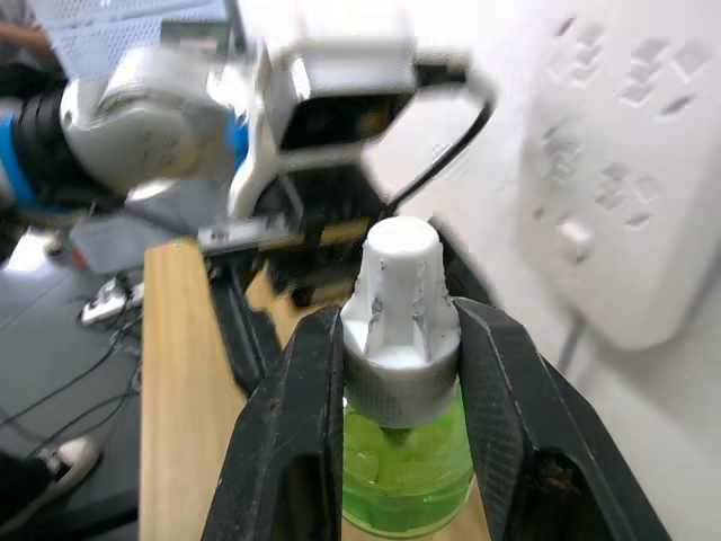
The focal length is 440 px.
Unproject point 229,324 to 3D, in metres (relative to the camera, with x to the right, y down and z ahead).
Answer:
(-0.039, 0.016, 0.134)

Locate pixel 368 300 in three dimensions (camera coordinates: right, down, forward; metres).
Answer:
(0.002, 0.006, 0.087)

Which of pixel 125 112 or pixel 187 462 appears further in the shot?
pixel 187 462

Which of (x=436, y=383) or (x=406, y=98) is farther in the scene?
(x=406, y=98)

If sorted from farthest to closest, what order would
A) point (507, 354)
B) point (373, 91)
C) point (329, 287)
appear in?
point (329, 287)
point (373, 91)
point (507, 354)

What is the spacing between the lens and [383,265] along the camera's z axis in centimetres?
8.1

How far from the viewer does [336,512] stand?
0.064 meters

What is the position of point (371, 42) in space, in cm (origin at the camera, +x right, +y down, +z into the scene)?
(0.3, -7.0, 13.3)

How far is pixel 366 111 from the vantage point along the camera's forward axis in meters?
0.140

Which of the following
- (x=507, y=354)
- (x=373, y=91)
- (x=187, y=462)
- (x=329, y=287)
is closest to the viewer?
(x=507, y=354)

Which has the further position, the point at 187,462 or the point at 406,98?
the point at 187,462

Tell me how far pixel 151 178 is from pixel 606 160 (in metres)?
0.230

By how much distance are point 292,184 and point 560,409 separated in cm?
12.8

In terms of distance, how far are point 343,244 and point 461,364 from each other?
0.296ft

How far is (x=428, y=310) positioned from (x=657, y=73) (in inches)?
5.39

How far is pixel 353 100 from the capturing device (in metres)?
0.133

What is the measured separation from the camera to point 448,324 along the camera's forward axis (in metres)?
0.090

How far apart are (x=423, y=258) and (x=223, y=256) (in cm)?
9.1

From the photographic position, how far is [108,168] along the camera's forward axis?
23.4cm

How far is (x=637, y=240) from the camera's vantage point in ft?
0.600

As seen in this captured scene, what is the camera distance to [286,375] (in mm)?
71

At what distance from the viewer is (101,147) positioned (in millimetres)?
225

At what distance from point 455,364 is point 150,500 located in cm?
32.9
